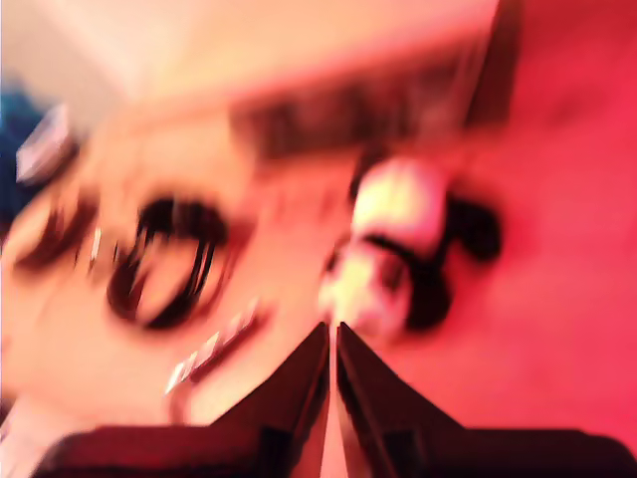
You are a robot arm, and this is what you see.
Q: Is point <425, 86> less than 40 in out from the lens? (Y/N)
A: Y
Q: Is point <570, 68> or point <200, 123> the nearer one?
A: point <570, 68>
Q: which one is more distant point <105, 382> or point <333, 76>
A: point <105, 382>
